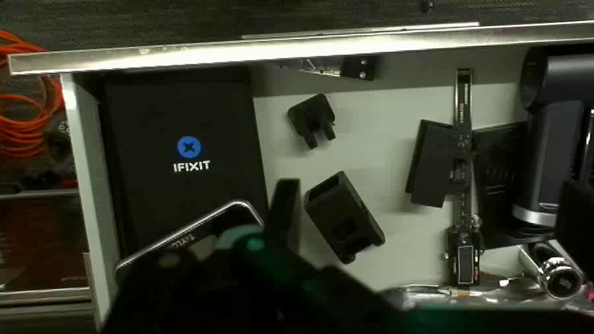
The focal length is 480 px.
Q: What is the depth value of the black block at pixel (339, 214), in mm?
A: 450 millimetres.
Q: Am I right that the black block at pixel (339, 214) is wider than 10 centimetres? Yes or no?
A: No.
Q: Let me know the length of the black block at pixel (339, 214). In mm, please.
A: 74 millimetres.
